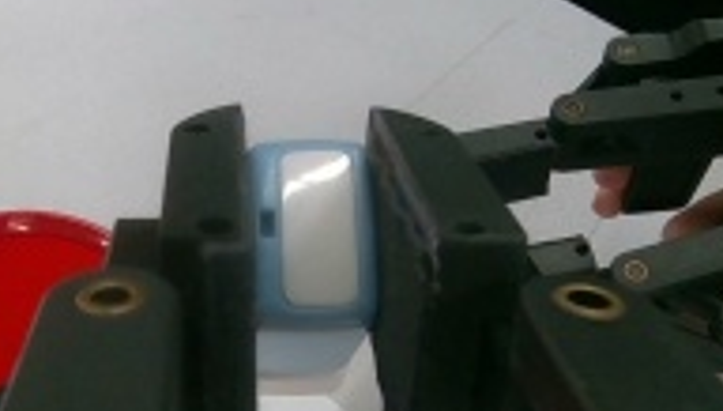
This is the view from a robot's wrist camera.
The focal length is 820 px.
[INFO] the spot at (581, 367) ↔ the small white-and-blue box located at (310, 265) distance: 0.040 m
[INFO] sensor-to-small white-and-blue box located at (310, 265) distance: 0.102 m
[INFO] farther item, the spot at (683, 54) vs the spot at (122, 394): the spot at (683, 54)
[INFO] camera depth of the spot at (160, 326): 0.073 m
